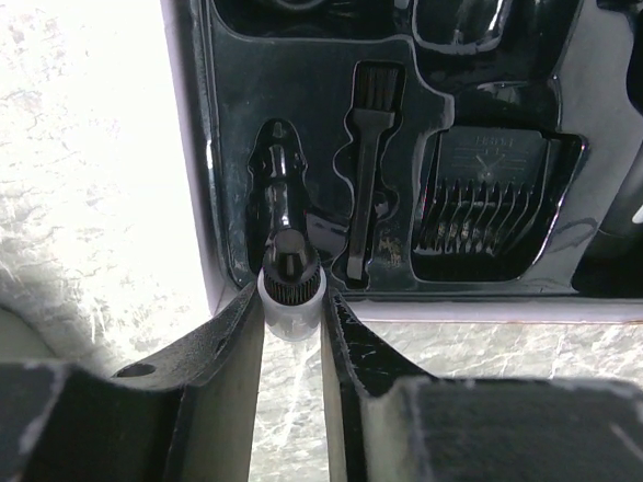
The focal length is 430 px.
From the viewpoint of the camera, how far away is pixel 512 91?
13.5 centimetres

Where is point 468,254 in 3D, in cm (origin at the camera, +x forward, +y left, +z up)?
(16.7, -5.7, -0.5)

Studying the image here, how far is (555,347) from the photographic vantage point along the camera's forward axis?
10.78 inches

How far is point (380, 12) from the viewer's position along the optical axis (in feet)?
0.414

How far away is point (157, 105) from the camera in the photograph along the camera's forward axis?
180 mm

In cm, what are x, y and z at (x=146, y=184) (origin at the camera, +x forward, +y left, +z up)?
(20.1, 8.3, 2.7)

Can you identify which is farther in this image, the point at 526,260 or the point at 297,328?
the point at 526,260

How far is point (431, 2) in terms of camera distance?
0.129m

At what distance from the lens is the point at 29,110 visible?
0.587 ft

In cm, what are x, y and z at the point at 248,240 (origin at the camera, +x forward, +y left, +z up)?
(15.5, 2.7, 0.0)

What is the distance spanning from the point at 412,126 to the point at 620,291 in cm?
11.6

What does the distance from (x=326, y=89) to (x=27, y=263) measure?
0.646ft

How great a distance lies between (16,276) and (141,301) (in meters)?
0.068

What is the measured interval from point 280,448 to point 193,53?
30.7 cm

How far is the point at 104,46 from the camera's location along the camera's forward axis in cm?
16.6

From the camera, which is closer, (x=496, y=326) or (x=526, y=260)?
(x=526, y=260)

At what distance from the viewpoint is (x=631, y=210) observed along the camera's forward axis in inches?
6.32

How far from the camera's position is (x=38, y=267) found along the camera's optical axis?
0.228 m

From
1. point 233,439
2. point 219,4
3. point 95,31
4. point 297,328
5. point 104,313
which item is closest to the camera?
point 233,439

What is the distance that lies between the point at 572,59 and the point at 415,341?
182 mm

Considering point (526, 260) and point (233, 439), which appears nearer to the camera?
point (233, 439)

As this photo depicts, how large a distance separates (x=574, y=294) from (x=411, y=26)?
0.123 m

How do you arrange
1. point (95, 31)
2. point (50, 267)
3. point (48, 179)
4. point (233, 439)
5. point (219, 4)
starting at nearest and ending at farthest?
point (233, 439) < point (219, 4) < point (95, 31) < point (48, 179) < point (50, 267)
